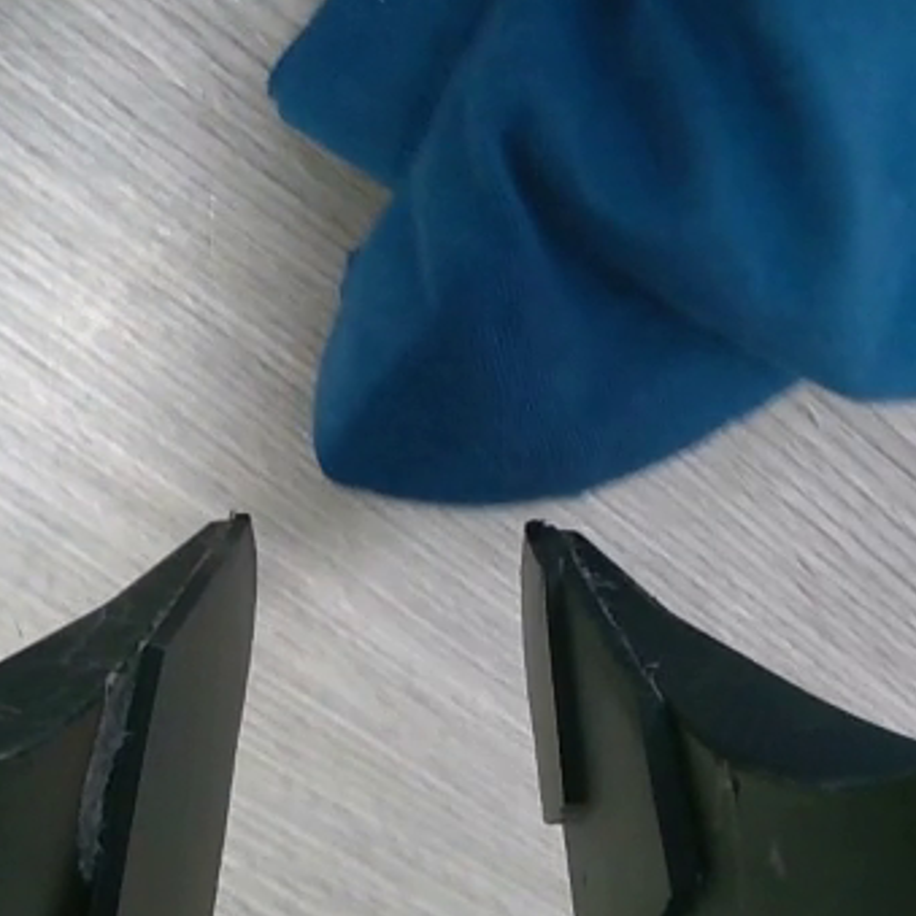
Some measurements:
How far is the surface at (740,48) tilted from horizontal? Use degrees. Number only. 19
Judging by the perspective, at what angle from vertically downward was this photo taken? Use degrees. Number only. 26
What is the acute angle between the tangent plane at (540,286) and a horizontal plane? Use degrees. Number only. 10
